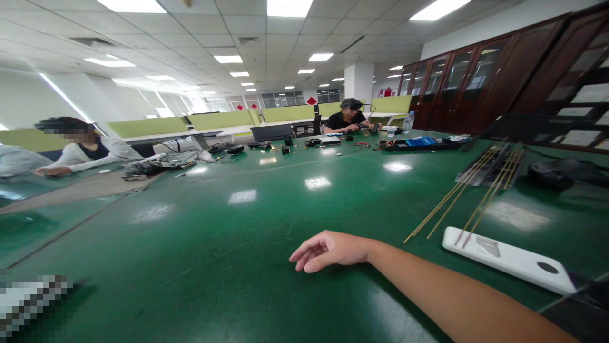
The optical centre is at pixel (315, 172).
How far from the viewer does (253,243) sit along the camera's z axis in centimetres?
36.1

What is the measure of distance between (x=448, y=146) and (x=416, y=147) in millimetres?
178

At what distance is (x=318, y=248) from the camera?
0.303m

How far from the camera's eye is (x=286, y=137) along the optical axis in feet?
4.141

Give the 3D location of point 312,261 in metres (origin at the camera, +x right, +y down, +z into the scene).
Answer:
(-0.005, 0.195, 0.243)

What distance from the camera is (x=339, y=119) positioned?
1673 millimetres

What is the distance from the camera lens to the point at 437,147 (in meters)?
0.892

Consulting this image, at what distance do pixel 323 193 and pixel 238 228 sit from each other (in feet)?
0.968

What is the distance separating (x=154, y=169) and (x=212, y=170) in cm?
36.8

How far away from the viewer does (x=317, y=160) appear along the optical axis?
884 millimetres

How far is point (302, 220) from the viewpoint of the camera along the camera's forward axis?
16.64 inches

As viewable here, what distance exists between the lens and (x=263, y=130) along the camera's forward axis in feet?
5.431

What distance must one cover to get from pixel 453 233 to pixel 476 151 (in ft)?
2.745

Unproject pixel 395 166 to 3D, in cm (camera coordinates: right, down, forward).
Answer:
(38.6, -3.6, 72.0)

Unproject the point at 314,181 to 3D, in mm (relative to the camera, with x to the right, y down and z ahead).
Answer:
(-5, 54, 628)

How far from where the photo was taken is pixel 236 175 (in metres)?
0.784
